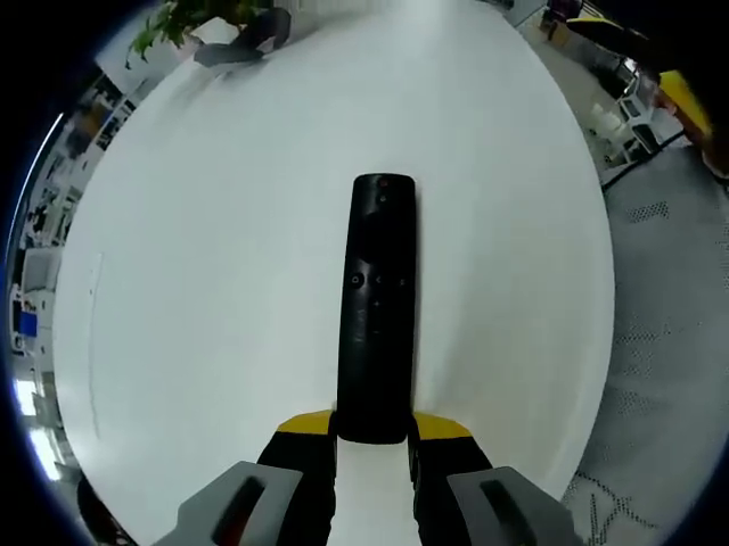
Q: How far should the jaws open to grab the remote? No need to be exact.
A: 3 centimetres.
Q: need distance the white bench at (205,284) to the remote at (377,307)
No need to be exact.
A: 13 centimetres.
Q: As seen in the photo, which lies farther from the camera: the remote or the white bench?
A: The white bench.
